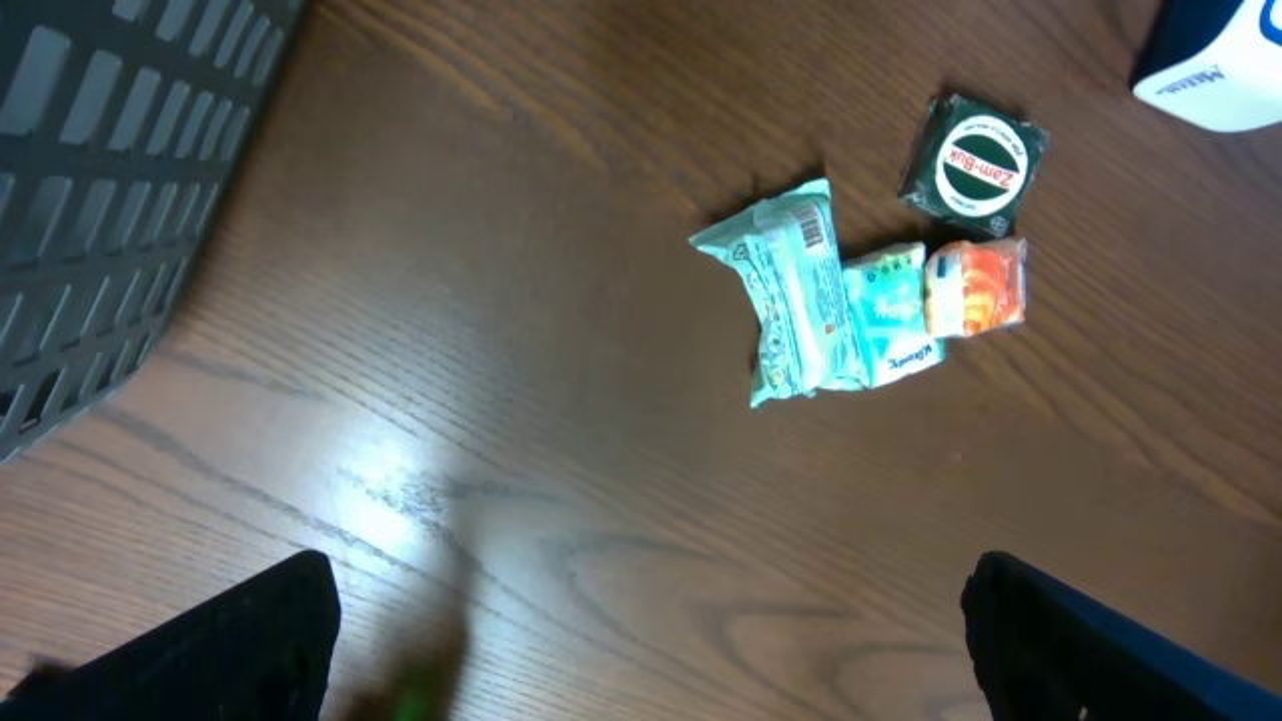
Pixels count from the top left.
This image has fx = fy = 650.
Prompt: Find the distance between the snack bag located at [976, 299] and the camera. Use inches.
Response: 14.1

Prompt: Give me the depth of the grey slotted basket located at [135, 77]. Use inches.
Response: 7.9

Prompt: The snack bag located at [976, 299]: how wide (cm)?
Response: 5.8

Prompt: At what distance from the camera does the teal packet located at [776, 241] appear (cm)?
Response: 34.5

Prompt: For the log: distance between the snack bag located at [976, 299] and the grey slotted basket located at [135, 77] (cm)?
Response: 38.1

